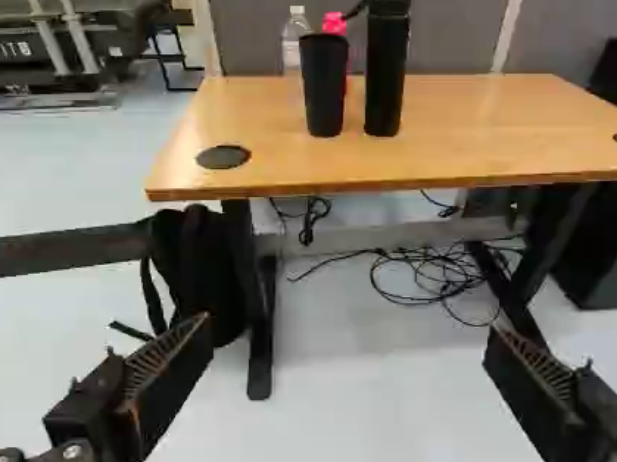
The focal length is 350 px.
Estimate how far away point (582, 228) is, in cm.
121.8
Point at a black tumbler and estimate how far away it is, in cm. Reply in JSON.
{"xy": [323, 89], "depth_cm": 63.1}
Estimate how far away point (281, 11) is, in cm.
92.6
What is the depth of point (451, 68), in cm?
108.3
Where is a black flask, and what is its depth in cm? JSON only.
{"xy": [386, 65], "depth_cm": 61.5}
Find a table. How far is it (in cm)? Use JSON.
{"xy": [482, 119], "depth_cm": 78.8}
